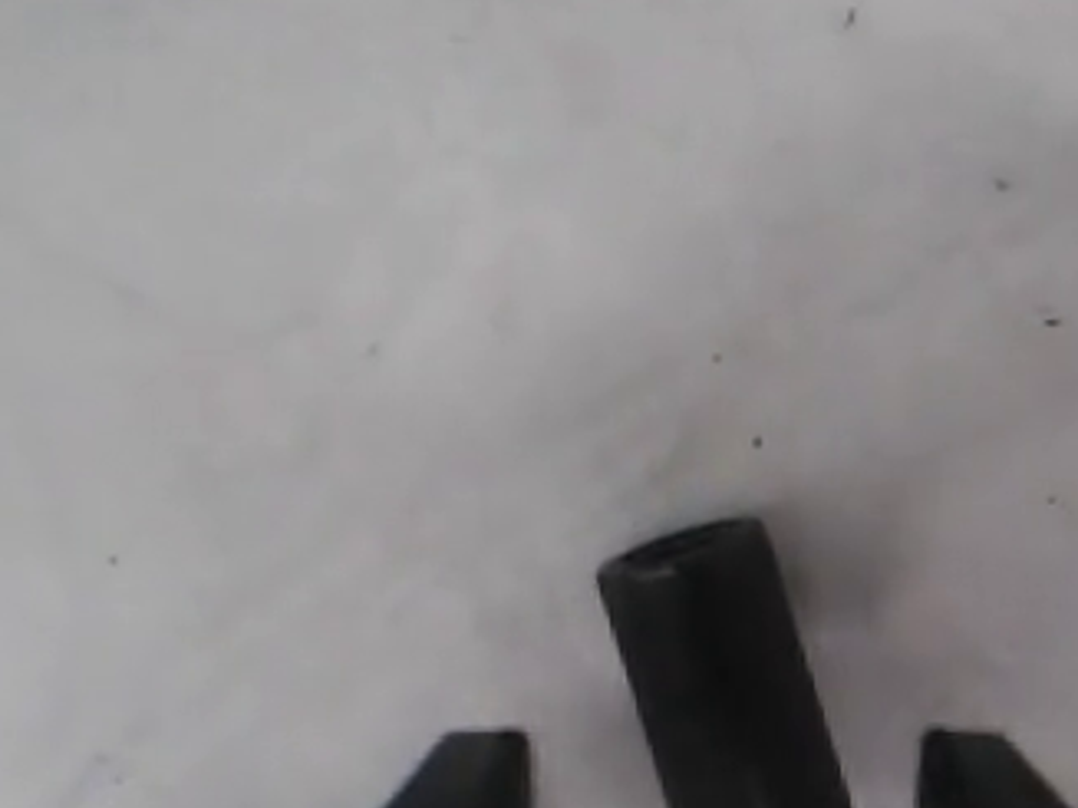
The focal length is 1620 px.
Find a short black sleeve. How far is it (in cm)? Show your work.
Location: (730, 707)
Edge pixels: (647, 736), (817, 683)
Size in the image = √((817 - 647)² + (736 - 683)²) = 178 px
Real size ≈ 1.8 cm
Depth = focal length · real size / size in the image = 1620 · 1.8 / 178 = 16.4 cm
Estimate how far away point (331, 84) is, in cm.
16.5
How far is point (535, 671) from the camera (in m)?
0.17
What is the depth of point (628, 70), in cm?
16.9
